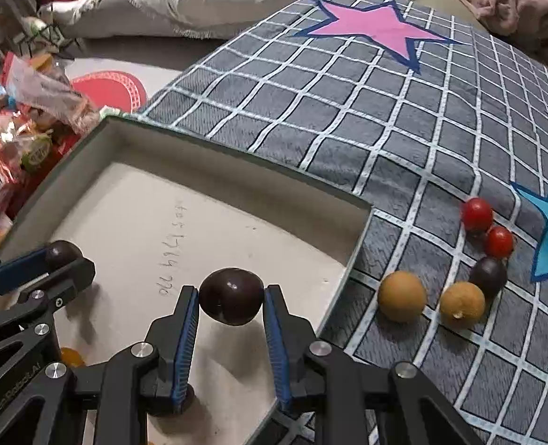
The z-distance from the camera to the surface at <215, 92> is 24.4 centimeters.
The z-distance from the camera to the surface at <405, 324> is 14.0 centimeters.
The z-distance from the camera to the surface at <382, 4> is 35.0 centimeters.
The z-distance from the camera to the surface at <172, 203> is 18.5 centimeters.
